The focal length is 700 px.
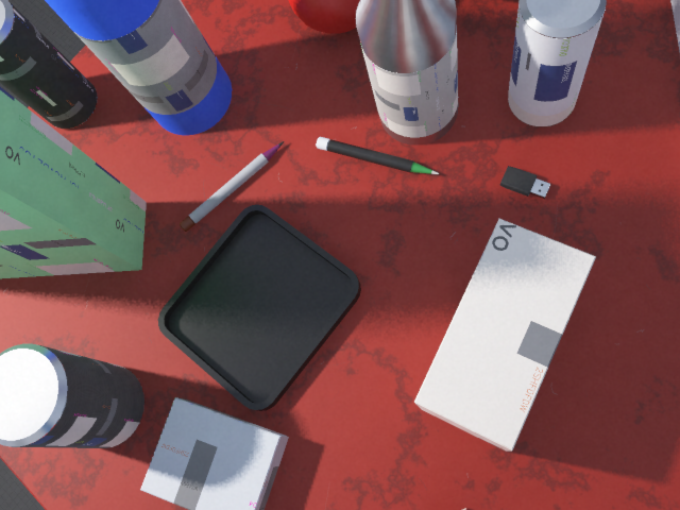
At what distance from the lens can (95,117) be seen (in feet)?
2.094

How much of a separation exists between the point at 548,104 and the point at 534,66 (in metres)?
0.051

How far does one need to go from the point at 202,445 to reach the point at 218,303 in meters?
0.114

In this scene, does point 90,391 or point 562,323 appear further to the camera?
point 90,391

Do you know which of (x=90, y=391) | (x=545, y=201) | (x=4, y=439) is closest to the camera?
(x=4, y=439)

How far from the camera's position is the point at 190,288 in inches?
22.43

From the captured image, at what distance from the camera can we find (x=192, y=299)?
1.869 feet

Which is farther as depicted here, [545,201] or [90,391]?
[545,201]

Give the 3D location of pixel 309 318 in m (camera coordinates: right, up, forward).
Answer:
(-0.024, -0.050, 0.548)

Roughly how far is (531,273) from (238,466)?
249mm

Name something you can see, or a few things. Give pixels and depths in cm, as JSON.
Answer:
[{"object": "pen", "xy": [227, 188], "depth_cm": 58.5}, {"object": "box", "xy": [505, 334], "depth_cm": 44.6}, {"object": "can", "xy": [551, 57], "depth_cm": 46.1}]

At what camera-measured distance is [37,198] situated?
0.444 m

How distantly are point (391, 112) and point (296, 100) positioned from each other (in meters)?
0.111

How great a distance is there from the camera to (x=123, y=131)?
629mm

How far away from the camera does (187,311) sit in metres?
0.567

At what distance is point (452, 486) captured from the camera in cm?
50.0

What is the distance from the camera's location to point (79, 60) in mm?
659

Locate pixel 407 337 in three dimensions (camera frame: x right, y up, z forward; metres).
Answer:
(0.052, -0.063, 0.534)
